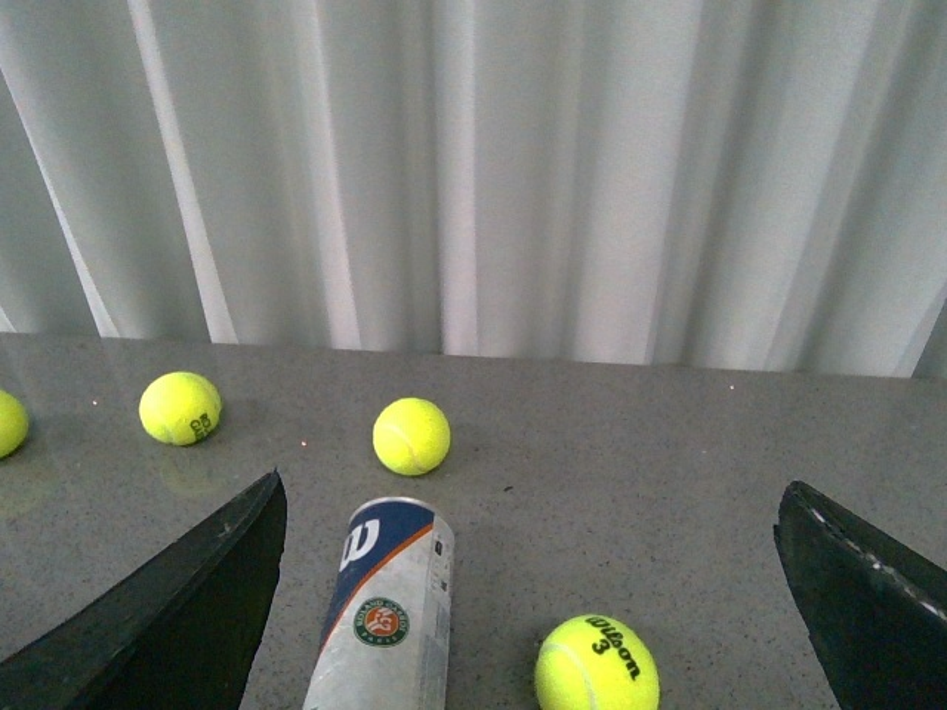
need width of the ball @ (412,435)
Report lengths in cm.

6.8

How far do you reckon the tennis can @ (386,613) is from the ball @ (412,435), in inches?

7.4

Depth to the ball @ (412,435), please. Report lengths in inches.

19.7

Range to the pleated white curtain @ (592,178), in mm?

617

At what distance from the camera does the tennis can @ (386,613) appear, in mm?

328

